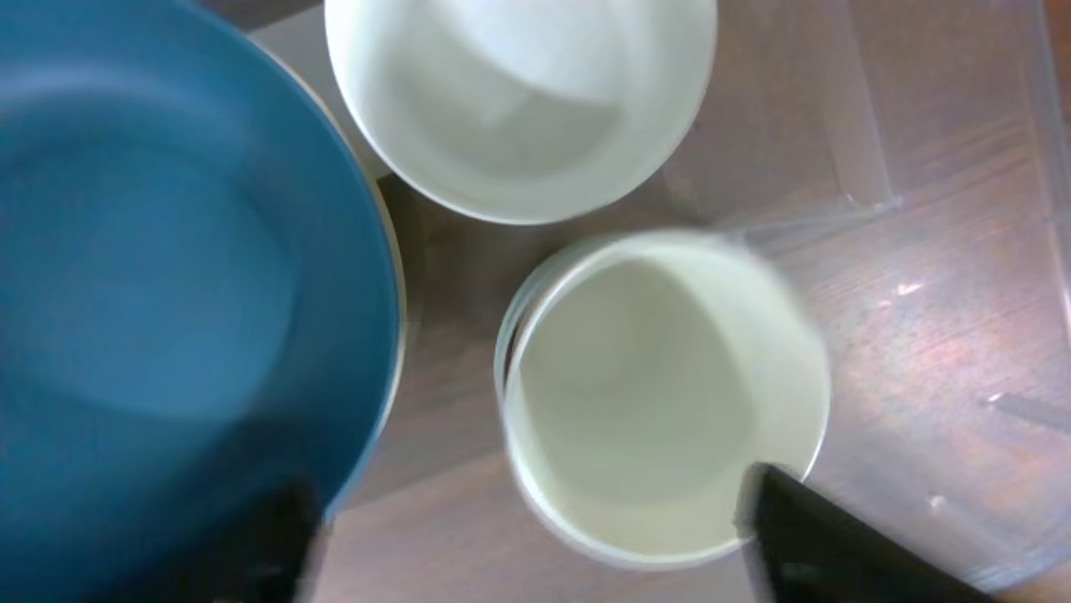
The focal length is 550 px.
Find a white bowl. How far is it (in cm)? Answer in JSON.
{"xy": [522, 99], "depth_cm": 21.2}
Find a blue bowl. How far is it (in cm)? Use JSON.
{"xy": [203, 290], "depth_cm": 20.9}
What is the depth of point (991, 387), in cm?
28.0
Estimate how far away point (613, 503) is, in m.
0.145
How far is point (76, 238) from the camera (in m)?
0.201
